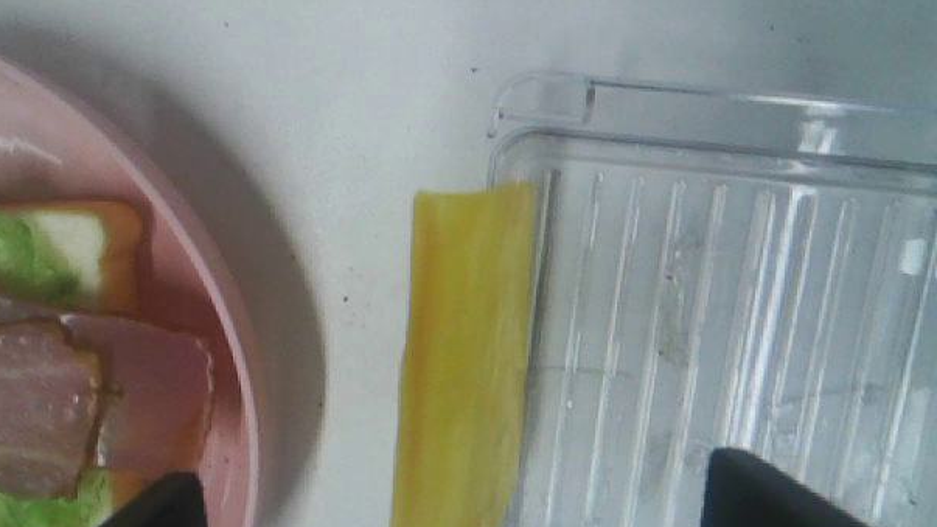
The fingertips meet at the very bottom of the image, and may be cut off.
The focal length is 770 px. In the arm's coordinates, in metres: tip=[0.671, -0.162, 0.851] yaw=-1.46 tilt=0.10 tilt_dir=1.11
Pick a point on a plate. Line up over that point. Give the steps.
Plate: pixel (27, 142)
Going straight down, the gripper lands at: (451, 419)
Gap right in the image ≈ -0.125 m
Gap up in the image ≈ 0.044 m
Image right, in the arm's axes = (cos(yaw), sin(yaw)) = (cos(-1.46), sin(-1.46)) = (0.111, -0.994)
Image up, in the arm's axes = (-sin(yaw), cos(yaw)) = (0.994, 0.111)
Move = gap right × image right + gap up × image up = -0.125 × (0.111, -0.994) + 0.044 × (0.994, 0.111) = (0.030, 0.129) m
Target = tip + move = (0.671, -0.162) + (0.030, 0.129) = (0.701, -0.033) m
Distance to move = √(0.030² + 0.129²) = 0.132 m
Lined up already (within 0.02 m)? 0.132 ≥ 0.02, so no
